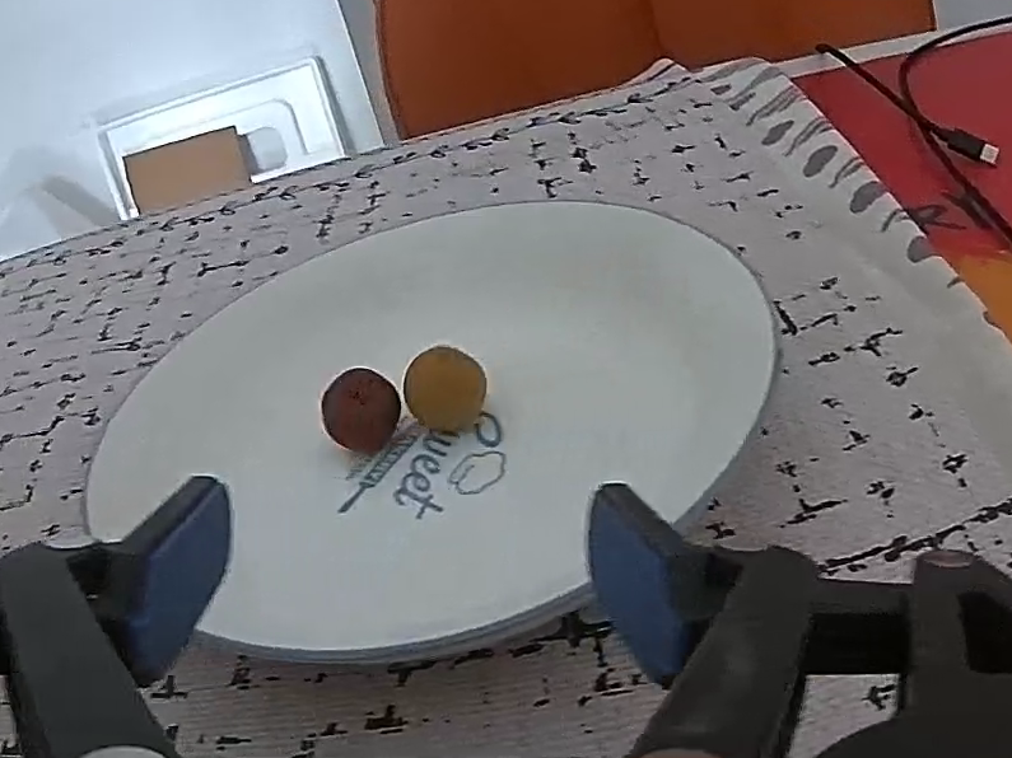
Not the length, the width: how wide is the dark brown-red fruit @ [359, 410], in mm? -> ~24 mm
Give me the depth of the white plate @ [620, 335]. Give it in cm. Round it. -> ~30 cm
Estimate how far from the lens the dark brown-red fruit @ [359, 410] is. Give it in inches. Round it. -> ~11 in
